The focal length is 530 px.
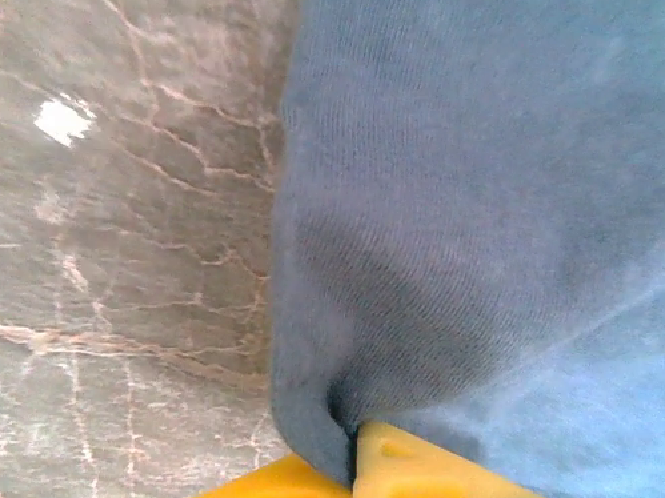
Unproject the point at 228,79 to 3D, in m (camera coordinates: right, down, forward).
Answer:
(-0.015, -0.025, 0.077)

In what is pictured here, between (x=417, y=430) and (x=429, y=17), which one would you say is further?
(x=417, y=430)

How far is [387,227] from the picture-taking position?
0.274 ft

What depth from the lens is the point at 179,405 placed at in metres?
0.102

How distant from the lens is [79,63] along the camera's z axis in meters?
0.076

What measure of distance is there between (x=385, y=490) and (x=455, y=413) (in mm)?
35

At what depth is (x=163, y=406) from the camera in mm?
102

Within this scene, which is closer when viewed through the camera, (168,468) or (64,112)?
(64,112)

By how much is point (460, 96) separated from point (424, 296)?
0.032 meters

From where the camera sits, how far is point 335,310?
0.088 metres

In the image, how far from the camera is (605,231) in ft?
0.290

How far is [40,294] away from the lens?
3.56 inches

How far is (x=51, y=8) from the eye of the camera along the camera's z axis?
0.237 feet

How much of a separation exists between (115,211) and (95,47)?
2.5 cm

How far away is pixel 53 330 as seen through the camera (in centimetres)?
9.4

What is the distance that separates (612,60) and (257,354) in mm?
77

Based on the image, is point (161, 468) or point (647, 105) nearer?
point (647, 105)

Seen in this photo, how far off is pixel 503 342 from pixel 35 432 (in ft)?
0.299

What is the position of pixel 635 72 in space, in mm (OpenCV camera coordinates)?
(47, -28, 81)

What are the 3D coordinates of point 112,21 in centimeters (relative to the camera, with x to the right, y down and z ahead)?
(-3.0, -3.1, 7.3)

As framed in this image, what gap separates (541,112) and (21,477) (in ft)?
0.400
